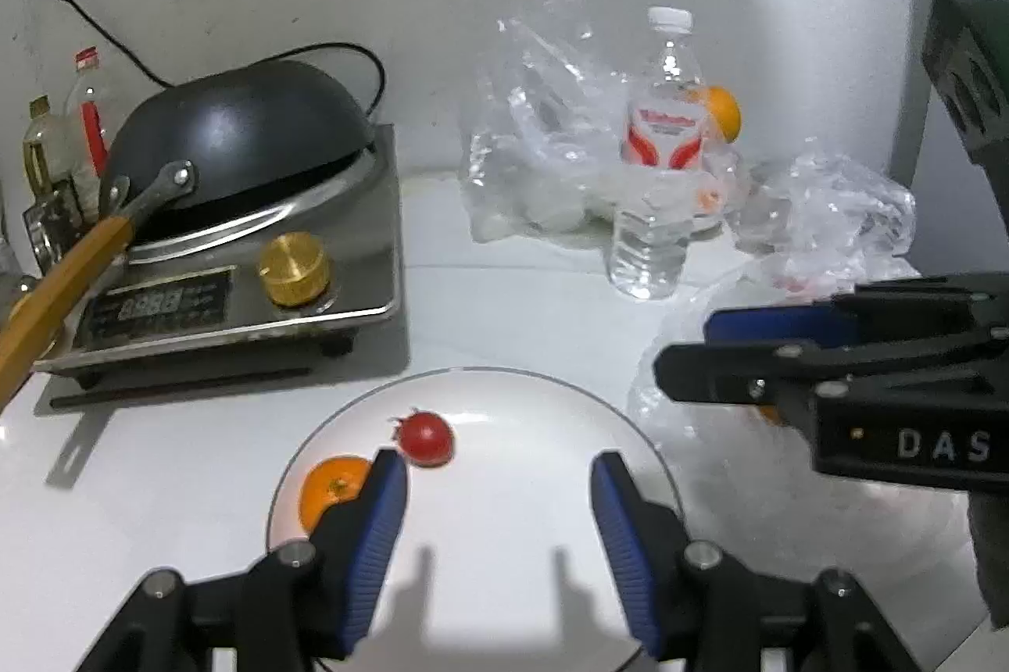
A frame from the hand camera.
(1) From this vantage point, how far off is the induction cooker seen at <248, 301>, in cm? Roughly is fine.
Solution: about 25 cm
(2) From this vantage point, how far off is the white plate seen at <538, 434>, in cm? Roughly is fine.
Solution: about 24 cm
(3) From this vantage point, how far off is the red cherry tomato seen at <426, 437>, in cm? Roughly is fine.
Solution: about 22 cm
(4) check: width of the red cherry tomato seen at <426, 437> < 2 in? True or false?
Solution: true
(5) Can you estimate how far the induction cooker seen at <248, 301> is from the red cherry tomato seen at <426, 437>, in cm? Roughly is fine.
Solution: about 13 cm
